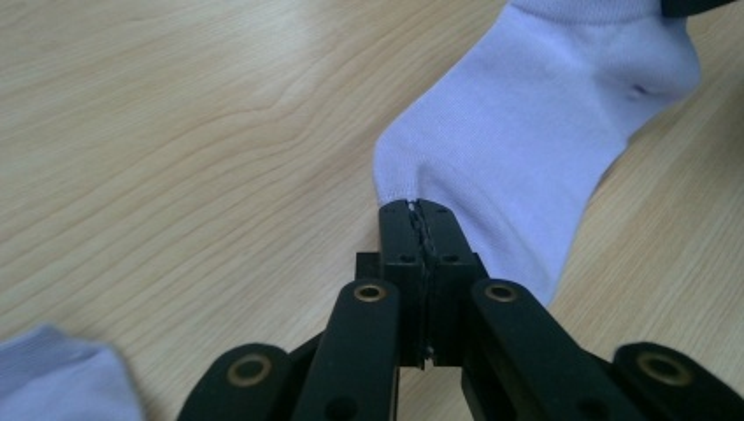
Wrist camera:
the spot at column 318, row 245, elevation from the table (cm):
0.0
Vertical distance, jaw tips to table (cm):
4.6
